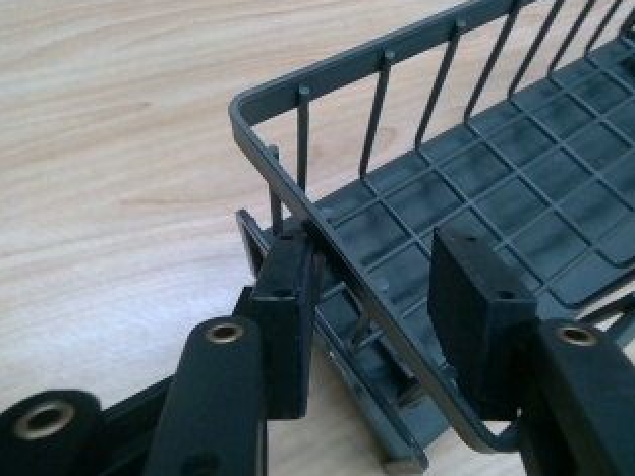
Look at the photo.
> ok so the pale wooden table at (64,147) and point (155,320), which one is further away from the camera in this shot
pale wooden table at (64,147)
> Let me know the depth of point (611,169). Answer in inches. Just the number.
8.1
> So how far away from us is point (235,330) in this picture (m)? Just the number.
0.072
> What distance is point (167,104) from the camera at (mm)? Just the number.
237
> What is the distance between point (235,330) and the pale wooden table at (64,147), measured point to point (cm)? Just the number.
19.4
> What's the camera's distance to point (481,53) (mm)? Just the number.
273
